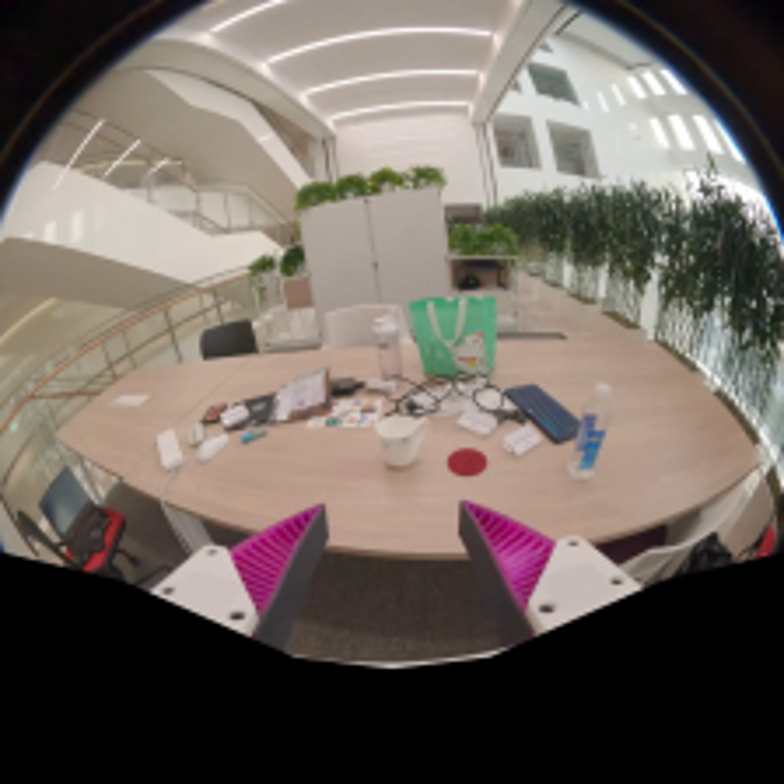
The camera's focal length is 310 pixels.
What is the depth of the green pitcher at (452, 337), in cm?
102.2
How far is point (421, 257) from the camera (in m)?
3.027
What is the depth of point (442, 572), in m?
1.465
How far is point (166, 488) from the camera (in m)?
0.638
